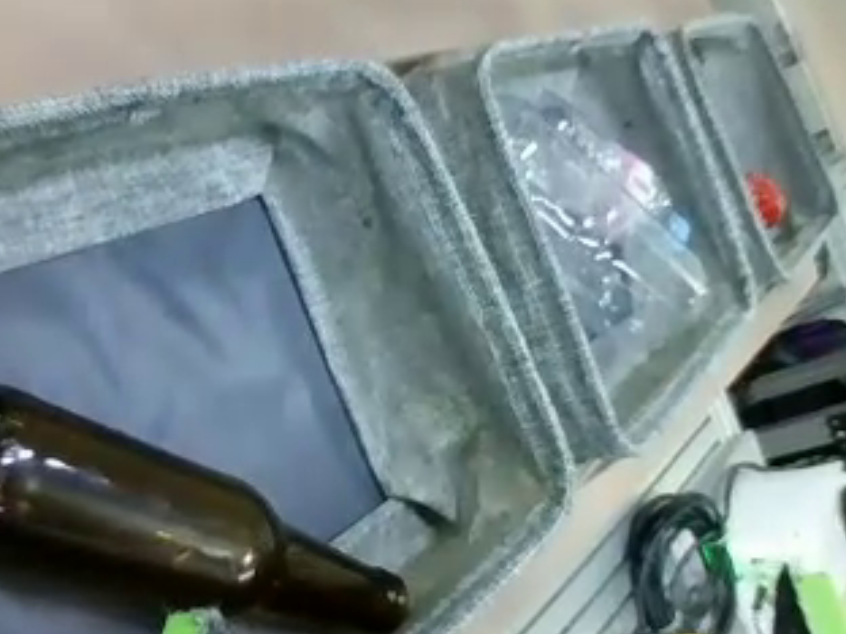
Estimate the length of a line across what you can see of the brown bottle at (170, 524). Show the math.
True span ≈ 4.6 cm
Endpoints: (148, 589), (192, 464)
Span in pixels = √((192 - 148)² + (589 - 464)²) = 133 px
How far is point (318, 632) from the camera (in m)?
0.399
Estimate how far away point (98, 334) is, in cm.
37.6
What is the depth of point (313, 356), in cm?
45.1
